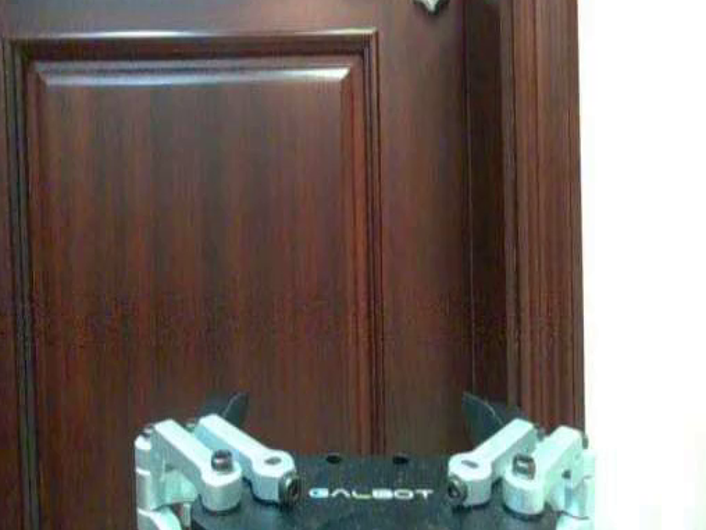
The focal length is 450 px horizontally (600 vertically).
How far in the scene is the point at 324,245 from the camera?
55.8cm

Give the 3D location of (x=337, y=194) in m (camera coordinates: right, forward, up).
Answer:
(-0.019, 0.558, 0.067)

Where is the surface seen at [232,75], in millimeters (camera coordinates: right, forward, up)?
(-145, 539, 172)

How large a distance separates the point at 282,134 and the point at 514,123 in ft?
0.867

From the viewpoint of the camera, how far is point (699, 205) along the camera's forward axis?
504 millimetres

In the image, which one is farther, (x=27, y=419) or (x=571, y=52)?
(x=27, y=419)

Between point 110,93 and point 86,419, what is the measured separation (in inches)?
11.53

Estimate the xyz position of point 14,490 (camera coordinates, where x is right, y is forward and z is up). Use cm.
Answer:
(-40.2, 52.4, -20.0)

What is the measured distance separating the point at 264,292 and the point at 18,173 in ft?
1.001

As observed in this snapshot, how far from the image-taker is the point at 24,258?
515 mm

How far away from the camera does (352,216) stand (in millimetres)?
561

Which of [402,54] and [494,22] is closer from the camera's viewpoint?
[494,22]

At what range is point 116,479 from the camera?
1.767 ft

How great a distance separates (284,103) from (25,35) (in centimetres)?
30.5

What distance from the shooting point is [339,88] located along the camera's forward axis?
1.822 ft

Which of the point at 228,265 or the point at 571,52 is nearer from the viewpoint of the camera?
the point at 571,52

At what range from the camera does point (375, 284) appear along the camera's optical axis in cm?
56.7

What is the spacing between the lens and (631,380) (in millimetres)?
498

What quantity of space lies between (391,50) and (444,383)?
318 millimetres

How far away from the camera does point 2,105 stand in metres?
0.506

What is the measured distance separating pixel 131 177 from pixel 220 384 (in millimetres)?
215
